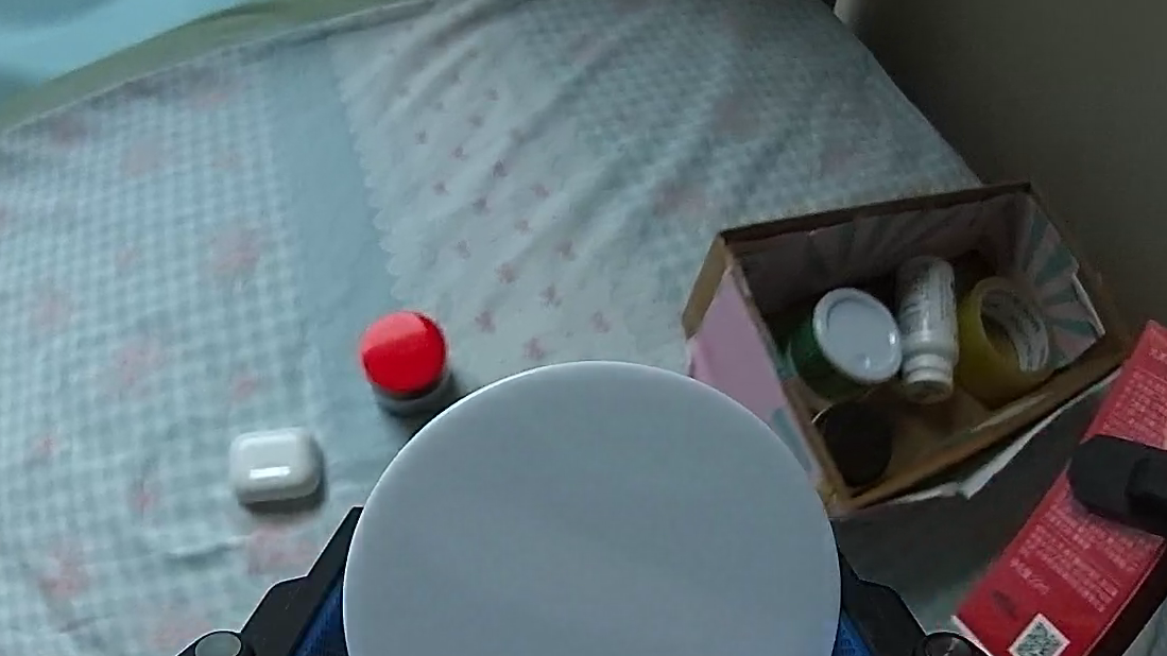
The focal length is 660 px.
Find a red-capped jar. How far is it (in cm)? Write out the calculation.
Location: (405, 351)
Edges: (396, 312), (414, 415)
Apparent span = sqrt((414 - 396)**2 + (415 - 312)**2) = 105 px
True span ~ 6.3 cm
Distance from the camera = focal length * true span / apparent span = 660 * 6.3 / 105 = 39.6 cm
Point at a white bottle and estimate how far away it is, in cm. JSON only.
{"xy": [924, 279], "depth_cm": 44.3}
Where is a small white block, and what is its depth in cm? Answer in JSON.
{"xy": [275, 466], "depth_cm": 35.5}
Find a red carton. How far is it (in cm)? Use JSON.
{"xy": [1077, 582], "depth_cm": 12.2}
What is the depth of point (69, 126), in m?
0.463
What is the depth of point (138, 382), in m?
0.376
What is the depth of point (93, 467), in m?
0.342
